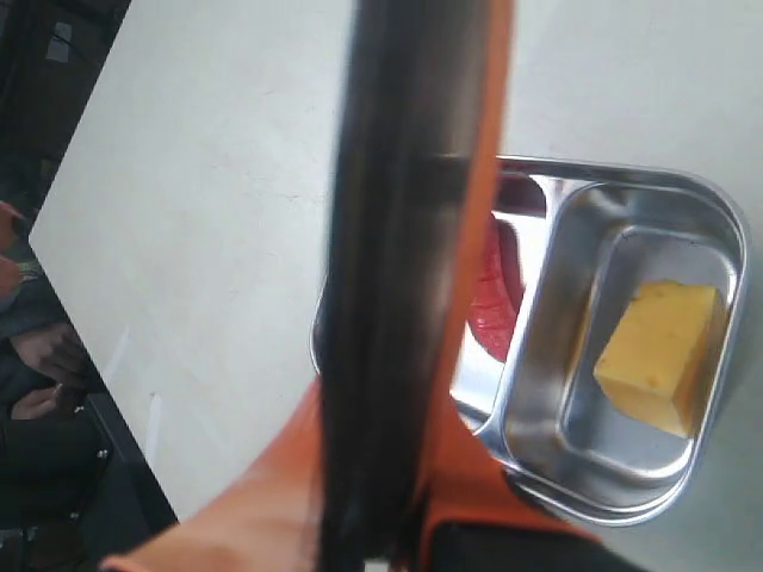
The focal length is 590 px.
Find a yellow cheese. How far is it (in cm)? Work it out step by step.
Position in the image: (647, 370)
Opposite edges: (638, 418), (683, 284)
Span in pixels = sqrt((683 - 638)**2 + (418 - 284)**2) = 141 px
Real span ~ 6.6 cm
Distance from the camera = focal length * real span / span in pixels = 590 * 6.6 / 141 = 27.6 cm
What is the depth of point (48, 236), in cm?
84.1
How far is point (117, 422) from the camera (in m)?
0.597
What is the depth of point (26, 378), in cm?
96.9
